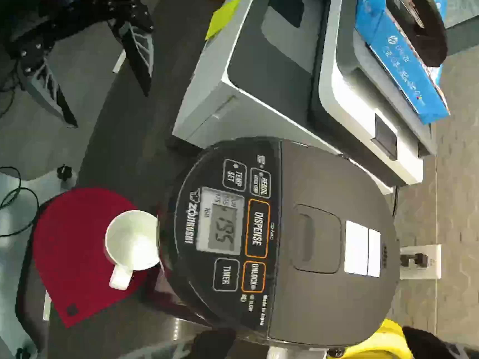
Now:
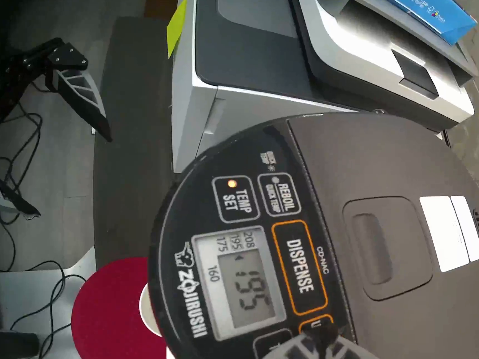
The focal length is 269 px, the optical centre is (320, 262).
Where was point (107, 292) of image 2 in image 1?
[76, 211]
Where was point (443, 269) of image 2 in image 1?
[346, 270]
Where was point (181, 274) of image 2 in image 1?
[190, 204]
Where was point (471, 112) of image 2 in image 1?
[419, 180]
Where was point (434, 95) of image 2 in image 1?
[394, 158]
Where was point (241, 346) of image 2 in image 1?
[208, 259]
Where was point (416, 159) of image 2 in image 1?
[354, 197]
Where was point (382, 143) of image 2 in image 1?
[335, 178]
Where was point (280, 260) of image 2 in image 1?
[247, 221]
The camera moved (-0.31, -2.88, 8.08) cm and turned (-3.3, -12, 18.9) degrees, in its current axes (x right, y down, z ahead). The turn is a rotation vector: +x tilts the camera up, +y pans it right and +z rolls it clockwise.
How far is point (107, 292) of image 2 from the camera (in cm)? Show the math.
Same point in image 1: (76, 211)
Lens distortion: too large to triangulate
Depth ≈ 33.4 cm
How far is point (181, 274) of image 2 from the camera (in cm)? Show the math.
Same point in image 1: (190, 204)
Lens distortion: small
With the camera's turn undone = (190, 204) rotated by (3.3, 12, -18.9) degrees = (239, 227)
Parallax in x = 239 − 181 = 58 px
Pixels from centre = 239 − 320 = -81 px
Depth = (focal length × move right − pixels from centre × move ahead) ÷ parallax = (269 × (-0.31) − (-81) × 8.08) ÷ 58 = (-83.39 − (-654.48)) ÷ 58 = 571.09 ÷ 58 = 9.8 cm
